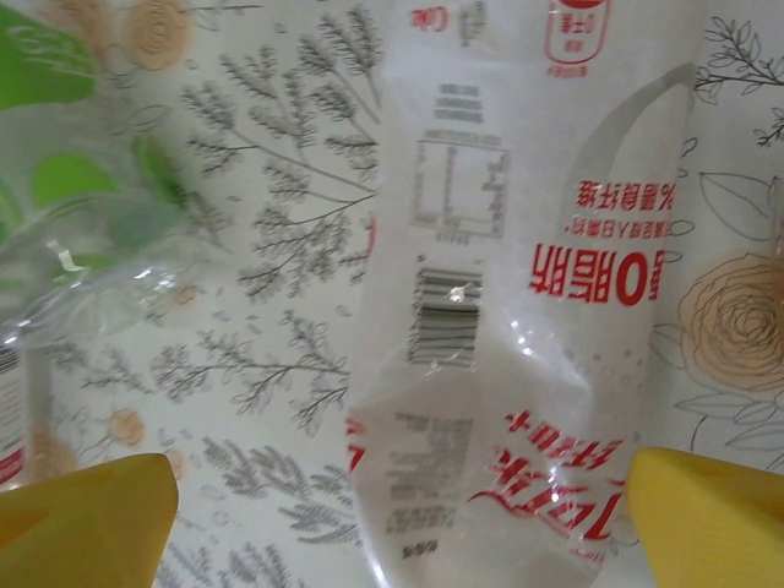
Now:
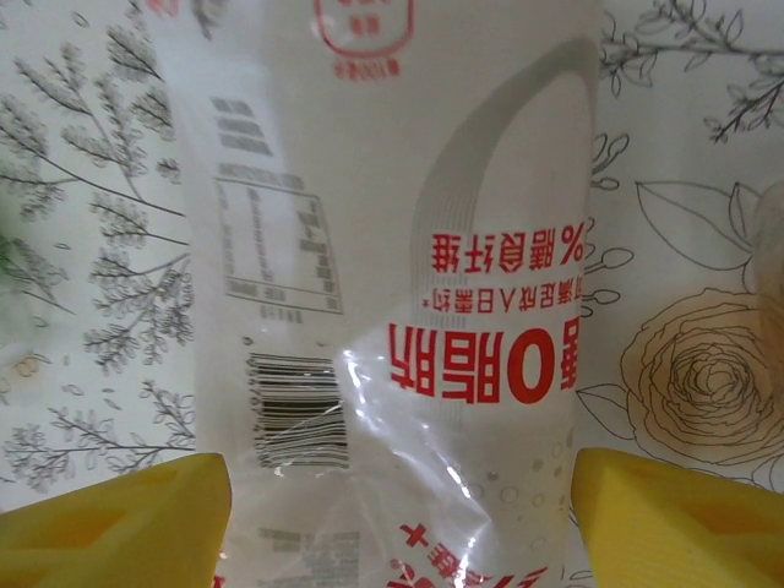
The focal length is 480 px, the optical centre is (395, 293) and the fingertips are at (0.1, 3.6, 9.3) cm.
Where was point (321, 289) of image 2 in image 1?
[490, 219]
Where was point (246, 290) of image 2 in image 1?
[427, 221]
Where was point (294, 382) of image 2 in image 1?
[449, 292]
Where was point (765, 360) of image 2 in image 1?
out of view
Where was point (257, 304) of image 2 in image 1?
[435, 231]
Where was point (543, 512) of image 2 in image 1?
[626, 391]
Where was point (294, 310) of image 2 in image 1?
[464, 235]
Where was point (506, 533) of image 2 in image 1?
[600, 403]
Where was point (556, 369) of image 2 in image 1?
[647, 284]
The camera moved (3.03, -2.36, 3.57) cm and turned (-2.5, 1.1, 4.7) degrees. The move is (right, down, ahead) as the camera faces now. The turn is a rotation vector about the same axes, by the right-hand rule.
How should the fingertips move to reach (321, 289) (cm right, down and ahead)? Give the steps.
Same point in image 1: (490, 219)
Lens distortion: small
Corrected for the turn = (490, 219) rotated by (2.5, -1.1, -4.7) degrees = (474, 190)
Shift in x = 474 − 321 = 153 px
Pixels from centre = 474 − 395 = 79 px
Depth = (focal length × move right − pixels from centre × move ahead) / shift = (480 × 3.03 − 79 × 3.57) / 153 = (1454.4 − 282.03) / 153 = 1172.37 / 153 = 7.7 cm
Right of the camera = (x − centre x) × depth / focal length = (321 − 395) × 7.7 / 480 = -1.2 cm
Down from the camera = (y − centre y) × depth / focal length = (289 − 293) × 7.7 / 480 = -0.1 cm
Offset = (right, down, depth) − fingertips = (-1.2, -0.1, 7.7) − (0.1, 3.6, 9.3) = (-1.3, -3.7, -1.6) cm
If I closed now, would that point be between the fingertips? no
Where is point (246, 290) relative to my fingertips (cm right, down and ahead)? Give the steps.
Same point in image 1: (427, 221)
Lens distortion: small
Corrected for the turn = (427, 221) rotated by (2.5, -1.1, -4.7) degrees = (411, 198)
Shift in x = 411 − 246 = 165 px
Pixels from centre = 411 − 395 = 16 px
Depth = (focal length × move right − pixels from centre × move ahead) / shift = (480 × 3.03 − 16 × 3.57) / 165 = (1454.4 − 57.12) / 165 = 1397.28 / 165 = 8.5 cm
Right of the camera = (x − centre x) × depth / focal length = (246 − 395) × 8.5 / 480 = -2.6 cm
Down from the camera = (y − centre y) × depth / focal length = (290 − 293) × 8.5 / 480 = -0.1 cm
Offset = (right, down, depth) − fingertips = (-2.6, -0.1, 8.5) − (0.1, 3.6, 9.3) = (-2.7, -3.7, -0.8) cm
If I closed now, would that point be between the fingertips? no
